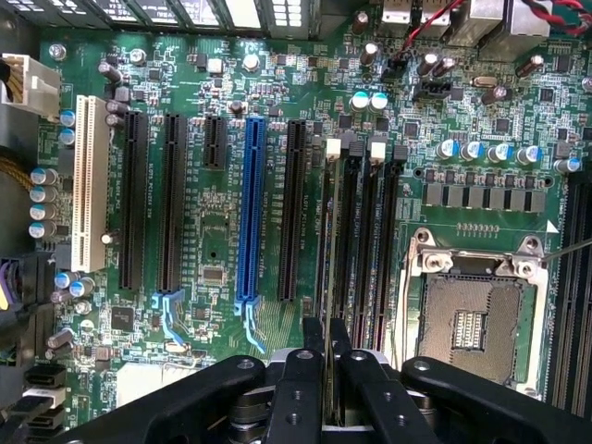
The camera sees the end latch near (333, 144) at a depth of 16.8 centimeters.
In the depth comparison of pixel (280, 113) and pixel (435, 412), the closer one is pixel (435, 412).
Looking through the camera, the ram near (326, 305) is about 18.5 centimeters away.
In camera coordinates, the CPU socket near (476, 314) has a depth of 18.7 centimeters.
